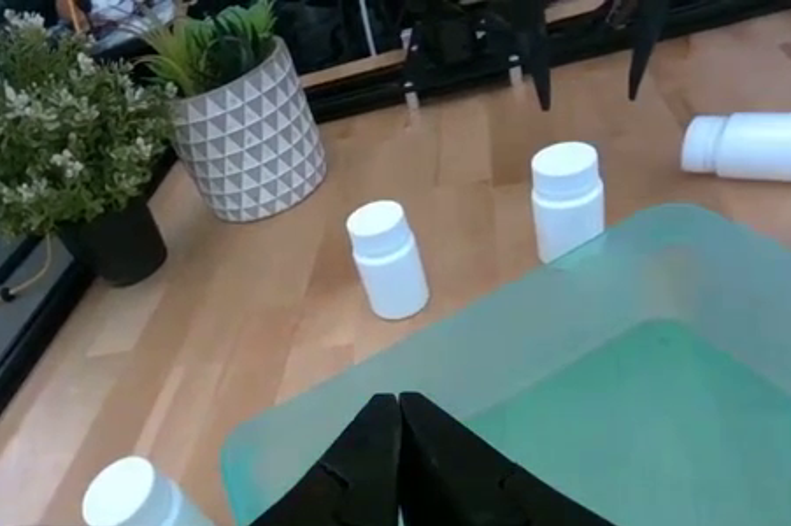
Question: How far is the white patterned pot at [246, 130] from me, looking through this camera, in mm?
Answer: 472 millimetres

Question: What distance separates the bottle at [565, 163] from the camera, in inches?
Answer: 12.5 inches

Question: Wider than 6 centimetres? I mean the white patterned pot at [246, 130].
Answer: yes

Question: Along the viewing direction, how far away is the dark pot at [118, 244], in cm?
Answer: 48.5 centimetres

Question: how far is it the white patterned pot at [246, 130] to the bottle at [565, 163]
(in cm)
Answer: 26.4 centimetres

